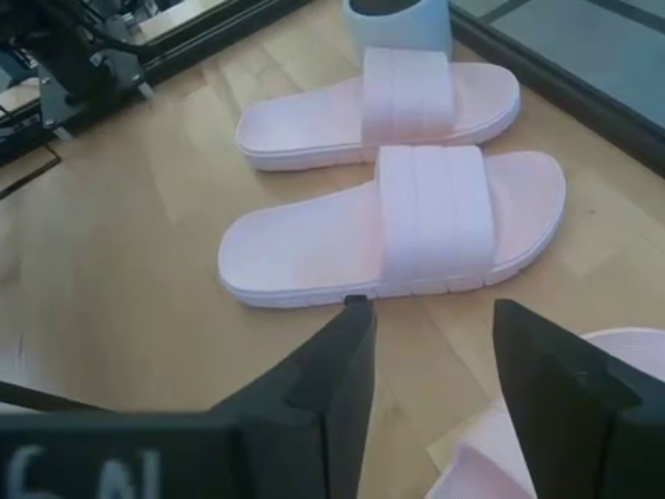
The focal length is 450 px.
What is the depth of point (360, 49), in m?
0.42
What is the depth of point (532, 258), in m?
0.29
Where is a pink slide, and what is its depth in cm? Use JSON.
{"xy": [419, 101], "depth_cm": 34.9}
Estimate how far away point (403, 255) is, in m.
0.28
